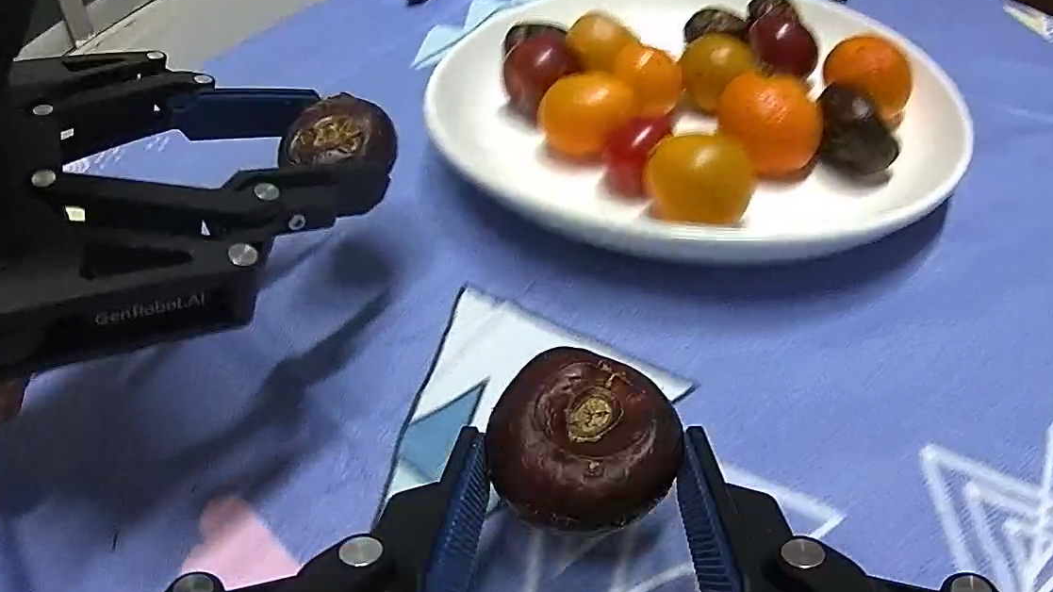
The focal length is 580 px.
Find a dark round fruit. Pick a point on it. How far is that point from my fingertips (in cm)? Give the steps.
Where the fingertips would meet: at (589, 456), depth ~ 12.9 cm
Dark round fruit: at (583, 438), depth ~ 11.2 cm
Ahead = object depth - fingertip depth = 11.2 - 12.9 = -1.7 cm
Right of the fingertips ~ -0.1 cm
Down from the fingertips ~ -0.8 cm
Distance = sqrt(ahead**2 + right**2 + down**2) = sqrt((-1.7)**2 + (-0.1)**2 + (-0.8)**2) = 1.9 cm
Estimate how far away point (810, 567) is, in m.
0.072
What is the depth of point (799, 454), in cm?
15.4
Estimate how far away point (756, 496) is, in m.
0.093
